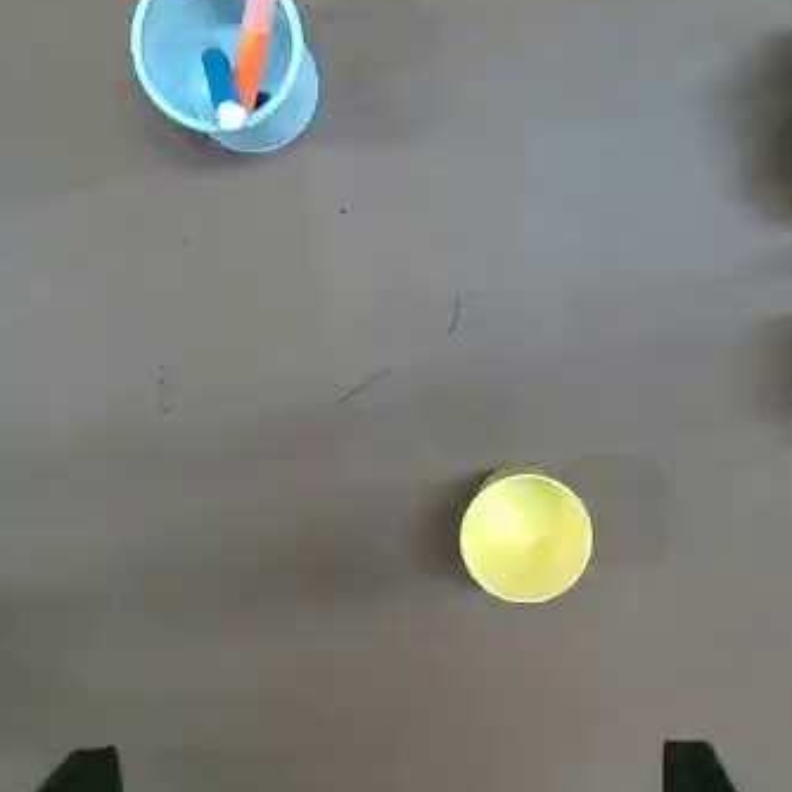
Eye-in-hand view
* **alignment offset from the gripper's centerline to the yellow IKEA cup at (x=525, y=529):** 5.0 centimeters right, 5.0 centimeters down.
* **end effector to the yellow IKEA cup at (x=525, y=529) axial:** 38.1 centimeters.
